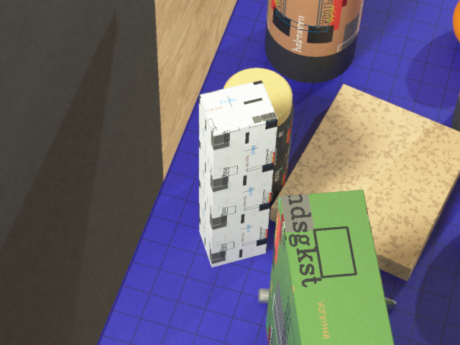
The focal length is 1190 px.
[INFO] which farther pixel (368, 168) vs the box at (236, 171): Pixel (368, 168).
[INFO] range to pixel (117, 236): 1724 mm.
[INFO] farther target (pixel (47, 198), pixel (252, 86)): Pixel (47, 198).
[INFO] z offset pixel (213, 43) from pixel (267, 213): 1380 mm.
